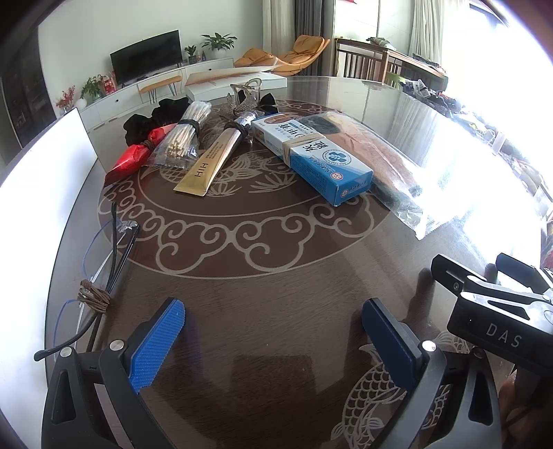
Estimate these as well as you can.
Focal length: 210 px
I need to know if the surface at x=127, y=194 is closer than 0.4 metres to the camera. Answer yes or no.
yes
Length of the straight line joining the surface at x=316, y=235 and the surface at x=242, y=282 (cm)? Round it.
6 centimetres
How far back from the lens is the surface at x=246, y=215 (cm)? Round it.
16 centimetres
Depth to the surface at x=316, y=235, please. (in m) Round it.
0.15 metres
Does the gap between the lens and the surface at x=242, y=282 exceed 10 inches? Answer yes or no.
no
